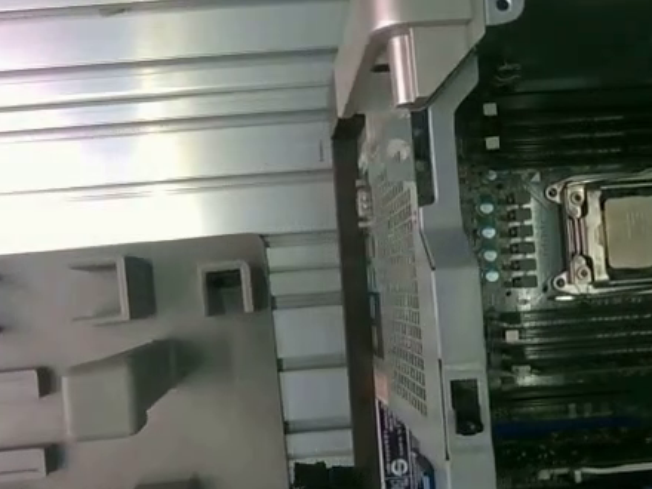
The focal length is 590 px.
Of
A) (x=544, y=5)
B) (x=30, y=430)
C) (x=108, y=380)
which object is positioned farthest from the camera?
(x=30, y=430)

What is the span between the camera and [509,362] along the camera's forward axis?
0.359 m

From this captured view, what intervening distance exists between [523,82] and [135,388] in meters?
0.287

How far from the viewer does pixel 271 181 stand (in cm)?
37.7

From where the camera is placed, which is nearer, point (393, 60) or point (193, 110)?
point (393, 60)

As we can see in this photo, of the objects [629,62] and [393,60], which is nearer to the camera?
[393,60]

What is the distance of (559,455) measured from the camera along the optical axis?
312mm

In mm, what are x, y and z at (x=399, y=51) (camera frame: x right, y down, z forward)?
(27, -72, 223)

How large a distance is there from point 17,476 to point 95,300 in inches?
4.48

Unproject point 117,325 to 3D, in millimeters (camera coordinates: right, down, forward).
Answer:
(-129, 50, 354)

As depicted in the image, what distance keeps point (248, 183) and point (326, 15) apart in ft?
0.398

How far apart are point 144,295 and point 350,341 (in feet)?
0.421

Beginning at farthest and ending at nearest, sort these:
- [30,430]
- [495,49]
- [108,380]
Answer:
1. [30,430]
2. [495,49]
3. [108,380]

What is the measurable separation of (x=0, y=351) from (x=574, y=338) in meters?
0.353

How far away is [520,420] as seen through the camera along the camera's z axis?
35.9cm

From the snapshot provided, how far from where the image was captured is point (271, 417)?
0.360 meters

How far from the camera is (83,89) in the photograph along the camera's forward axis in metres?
0.373

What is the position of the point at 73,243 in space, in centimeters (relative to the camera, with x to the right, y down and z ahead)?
(-16.0, 0.0, 36.4)

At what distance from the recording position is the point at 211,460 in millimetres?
354

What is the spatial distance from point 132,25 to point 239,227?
0.149m

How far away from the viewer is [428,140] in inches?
9.07

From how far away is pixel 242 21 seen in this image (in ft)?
1.259

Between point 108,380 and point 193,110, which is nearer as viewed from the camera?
point 108,380
